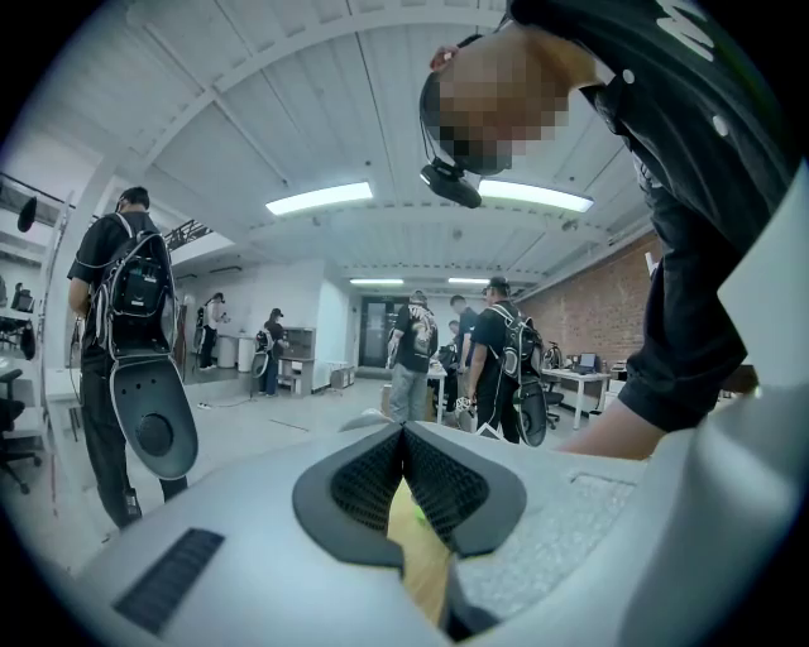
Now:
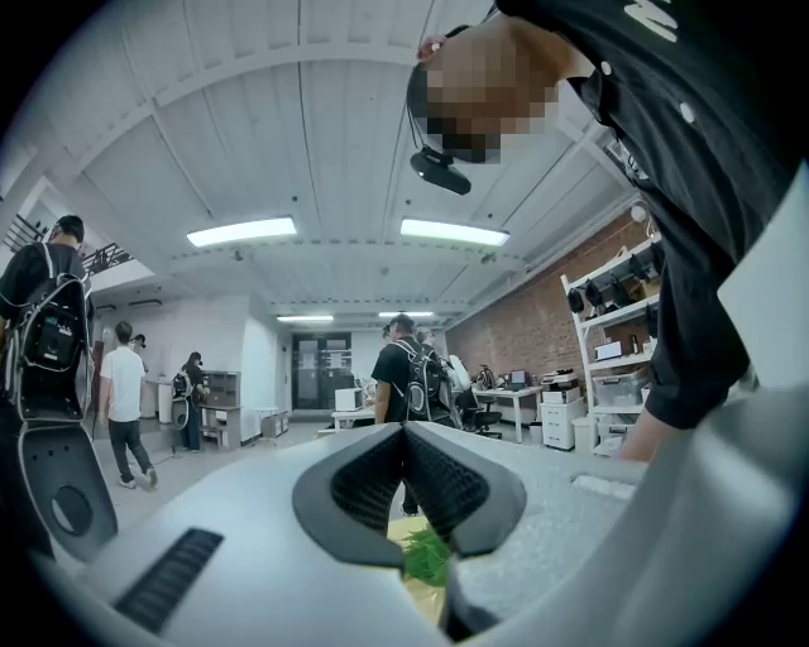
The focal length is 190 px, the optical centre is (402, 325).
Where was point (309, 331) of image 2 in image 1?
[378, 294]
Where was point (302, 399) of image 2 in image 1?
[368, 358]
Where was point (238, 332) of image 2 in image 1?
[314, 293]
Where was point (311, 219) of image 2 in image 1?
[385, 183]
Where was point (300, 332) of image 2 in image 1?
[370, 295]
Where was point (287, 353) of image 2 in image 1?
[357, 314]
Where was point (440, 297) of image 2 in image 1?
[513, 265]
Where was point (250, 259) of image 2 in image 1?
[327, 224]
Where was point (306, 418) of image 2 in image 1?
[370, 375]
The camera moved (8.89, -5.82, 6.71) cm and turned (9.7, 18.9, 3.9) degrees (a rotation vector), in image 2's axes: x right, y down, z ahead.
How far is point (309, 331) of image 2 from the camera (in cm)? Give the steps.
Match in image 1: (378, 294)
Lens distortion: small
Corrected for the turn = (378, 294) rotated by (-9.7, -18.9, -3.9) degrees = (308, 329)
Shift in y = 329 − 331 = -2 px, too small to triangulate
Depth ≈ 516.1 cm
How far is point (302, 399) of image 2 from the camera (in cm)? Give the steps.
Match in image 1: (368, 358)
Lens distortion: too large to triangulate
Depth ≈ 478.2 cm
